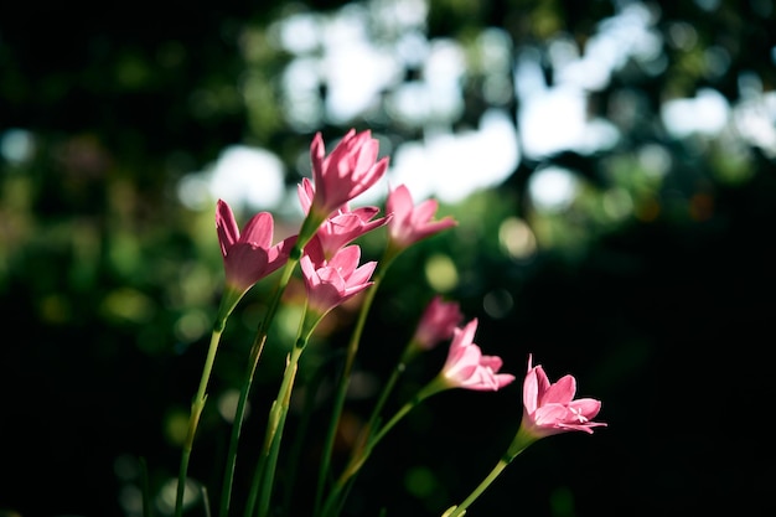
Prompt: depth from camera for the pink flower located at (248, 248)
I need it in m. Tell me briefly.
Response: It's 0.51 m away.

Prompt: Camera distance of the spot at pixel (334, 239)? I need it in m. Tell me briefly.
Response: 0.56 m or so.

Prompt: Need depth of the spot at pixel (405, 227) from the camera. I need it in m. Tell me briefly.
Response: Its depth is about 0.61 m.

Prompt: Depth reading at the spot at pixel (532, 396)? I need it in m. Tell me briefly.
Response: It's 0.54 m away.

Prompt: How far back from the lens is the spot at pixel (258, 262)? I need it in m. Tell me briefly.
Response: Estimated at 0.52 m.

